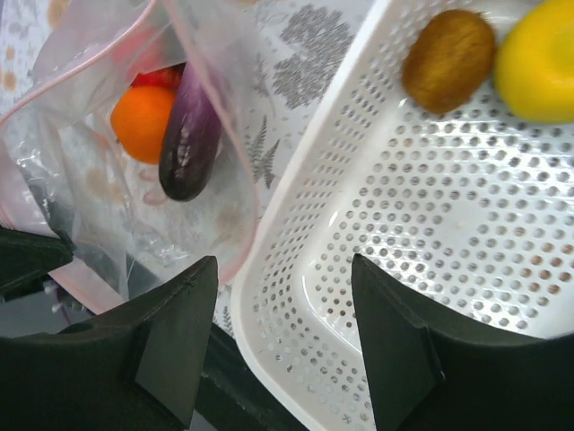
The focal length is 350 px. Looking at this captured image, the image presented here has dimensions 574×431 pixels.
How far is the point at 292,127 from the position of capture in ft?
1.095

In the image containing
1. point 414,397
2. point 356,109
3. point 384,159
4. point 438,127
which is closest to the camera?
point 414,397

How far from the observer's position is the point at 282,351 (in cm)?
29.4

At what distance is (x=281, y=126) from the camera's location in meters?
0.339

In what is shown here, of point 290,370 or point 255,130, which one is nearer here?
point 290,370

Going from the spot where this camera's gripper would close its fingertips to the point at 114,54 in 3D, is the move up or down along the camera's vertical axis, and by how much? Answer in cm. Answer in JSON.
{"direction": "up", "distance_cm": 7.9}

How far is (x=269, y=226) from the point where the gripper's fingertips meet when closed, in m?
0.110

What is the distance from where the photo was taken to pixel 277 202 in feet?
0.831

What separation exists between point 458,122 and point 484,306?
0.483ft

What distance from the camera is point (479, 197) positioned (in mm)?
272

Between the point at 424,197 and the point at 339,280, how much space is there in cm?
10.7

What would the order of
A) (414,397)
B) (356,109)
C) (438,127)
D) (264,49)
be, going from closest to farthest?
(414,397) → (356,109) → (438,127) → (264,49)

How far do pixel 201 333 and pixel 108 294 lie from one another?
9.8 centimetres

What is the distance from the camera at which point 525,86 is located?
210mm

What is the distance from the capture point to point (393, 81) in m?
0.270

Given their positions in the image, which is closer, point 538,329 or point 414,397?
point 414,397

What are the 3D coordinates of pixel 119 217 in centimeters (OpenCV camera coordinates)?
(-21.4, -0.2, 44.8)

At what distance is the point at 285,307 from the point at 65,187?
216mm

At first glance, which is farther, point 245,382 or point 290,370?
point 245,382

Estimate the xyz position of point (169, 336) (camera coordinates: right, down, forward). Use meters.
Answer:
(-0.031, 0.030, 0.091)

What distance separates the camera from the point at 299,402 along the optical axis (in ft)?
0.884

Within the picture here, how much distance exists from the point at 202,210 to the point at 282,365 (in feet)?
0.620

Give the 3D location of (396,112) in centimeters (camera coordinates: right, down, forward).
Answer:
(9.0, -8.7, 28.8)

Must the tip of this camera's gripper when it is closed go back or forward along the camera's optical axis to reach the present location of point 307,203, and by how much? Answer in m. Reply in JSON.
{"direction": "forward", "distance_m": 0.136}

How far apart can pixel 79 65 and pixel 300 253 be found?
23.7cm

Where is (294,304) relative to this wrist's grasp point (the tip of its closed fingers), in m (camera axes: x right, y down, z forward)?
(0.008, 0.062, 0.188)

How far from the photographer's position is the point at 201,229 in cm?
39.5
